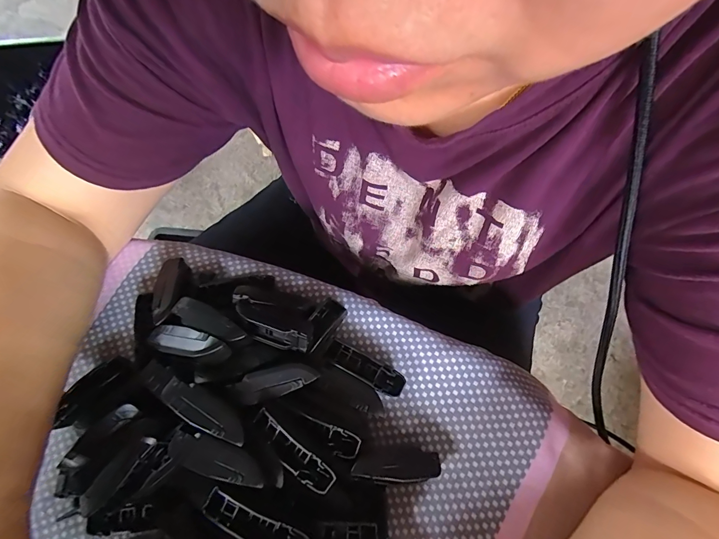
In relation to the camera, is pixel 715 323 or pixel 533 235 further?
pixel 533 235

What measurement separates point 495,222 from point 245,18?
180mm

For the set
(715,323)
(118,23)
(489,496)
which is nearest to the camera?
(715,323)

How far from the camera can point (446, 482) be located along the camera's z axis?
0.759 feet

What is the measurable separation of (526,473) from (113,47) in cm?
33.7

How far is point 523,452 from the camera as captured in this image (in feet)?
0.768

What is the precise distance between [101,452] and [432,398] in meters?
0.203

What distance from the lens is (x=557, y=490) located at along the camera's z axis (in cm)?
22.7

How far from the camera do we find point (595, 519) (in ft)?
0.667

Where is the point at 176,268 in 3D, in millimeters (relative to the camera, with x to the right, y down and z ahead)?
(-131, -1, 270)

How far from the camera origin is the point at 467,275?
0.937 ft

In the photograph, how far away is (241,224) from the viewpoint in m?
0.603

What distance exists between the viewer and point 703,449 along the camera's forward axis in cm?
19.8

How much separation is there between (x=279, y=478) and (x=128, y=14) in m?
0.255

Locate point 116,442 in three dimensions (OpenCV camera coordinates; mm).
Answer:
(-141, 101, 219)

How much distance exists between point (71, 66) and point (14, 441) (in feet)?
0.644

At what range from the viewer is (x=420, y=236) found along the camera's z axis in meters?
0.290

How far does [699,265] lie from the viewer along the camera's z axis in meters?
0.163

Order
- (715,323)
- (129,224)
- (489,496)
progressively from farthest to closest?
1. (129,224)
2. (489,496)
3. (715,323)

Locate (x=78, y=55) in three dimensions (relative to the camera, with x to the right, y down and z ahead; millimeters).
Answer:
(-153, -116, 204)

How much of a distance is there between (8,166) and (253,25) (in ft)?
0.616

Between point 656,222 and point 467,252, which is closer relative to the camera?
point 656,222

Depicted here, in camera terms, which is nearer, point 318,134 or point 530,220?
point 530,220
